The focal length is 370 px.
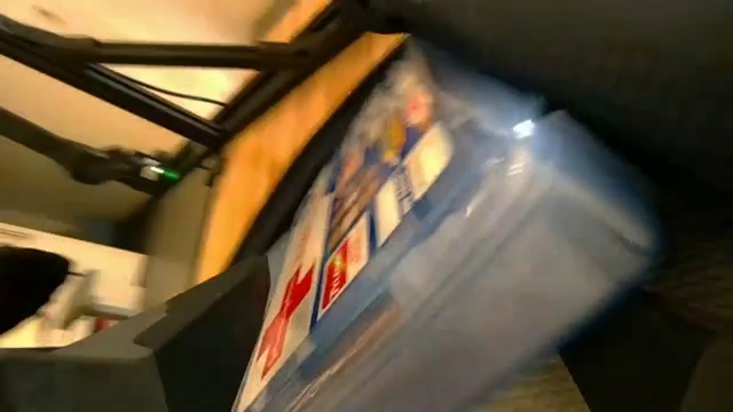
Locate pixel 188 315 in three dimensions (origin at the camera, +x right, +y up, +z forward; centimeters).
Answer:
(-3.3, -2.0, 6.9)

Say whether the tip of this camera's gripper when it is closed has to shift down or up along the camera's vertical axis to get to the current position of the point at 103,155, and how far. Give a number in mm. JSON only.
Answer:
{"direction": "up", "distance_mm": 113}

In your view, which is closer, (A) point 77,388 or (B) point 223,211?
(A) point 77,388

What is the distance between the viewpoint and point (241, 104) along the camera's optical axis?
54.5 cm

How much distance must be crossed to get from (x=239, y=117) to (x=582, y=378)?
544 mm

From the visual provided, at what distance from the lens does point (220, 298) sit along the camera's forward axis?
78 millimetres

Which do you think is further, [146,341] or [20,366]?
[146,341]

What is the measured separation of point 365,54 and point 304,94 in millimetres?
107

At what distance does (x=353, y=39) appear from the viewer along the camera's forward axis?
15.99 inches

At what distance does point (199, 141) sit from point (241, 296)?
53.8 centimetres

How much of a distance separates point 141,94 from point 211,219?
0.19 m

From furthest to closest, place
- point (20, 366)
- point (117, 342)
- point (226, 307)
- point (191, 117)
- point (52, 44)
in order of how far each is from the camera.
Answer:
point (191, 117), point (52, 44), point (226, 307), point (117, 342), point (20, 366)

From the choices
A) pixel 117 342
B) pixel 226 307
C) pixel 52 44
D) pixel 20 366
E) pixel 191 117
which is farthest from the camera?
pixel 191 117

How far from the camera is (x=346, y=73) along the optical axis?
39.3 centimetres

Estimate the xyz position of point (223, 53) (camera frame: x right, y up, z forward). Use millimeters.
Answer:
(-174, 188, 447)

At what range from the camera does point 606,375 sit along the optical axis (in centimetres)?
7.7

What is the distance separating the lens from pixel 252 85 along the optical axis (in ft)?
1.73

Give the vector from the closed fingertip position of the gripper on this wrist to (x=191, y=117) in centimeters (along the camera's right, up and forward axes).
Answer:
(-26.7, 15.1, 43.1)

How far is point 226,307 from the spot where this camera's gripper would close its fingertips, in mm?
51

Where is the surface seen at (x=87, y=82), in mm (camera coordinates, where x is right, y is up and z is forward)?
(-349, 156, 459)

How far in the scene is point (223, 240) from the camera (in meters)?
0.47

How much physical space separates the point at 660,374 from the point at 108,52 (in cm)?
57.1

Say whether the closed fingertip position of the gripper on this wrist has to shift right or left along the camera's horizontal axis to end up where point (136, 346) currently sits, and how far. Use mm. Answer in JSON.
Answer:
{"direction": "left", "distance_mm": 47}

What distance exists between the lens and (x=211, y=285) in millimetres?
83

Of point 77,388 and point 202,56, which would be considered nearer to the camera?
point 77,388

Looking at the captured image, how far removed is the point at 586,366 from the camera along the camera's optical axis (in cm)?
8.3

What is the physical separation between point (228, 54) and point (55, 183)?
3746 mm
